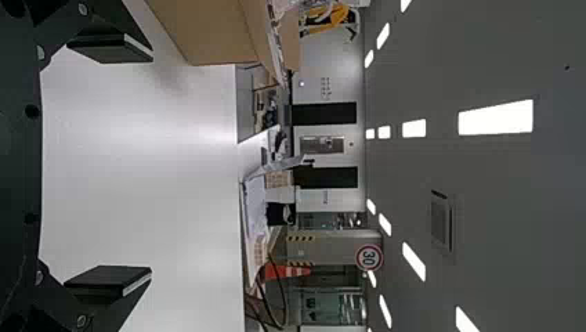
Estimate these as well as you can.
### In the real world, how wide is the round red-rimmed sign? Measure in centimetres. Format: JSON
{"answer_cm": 46}

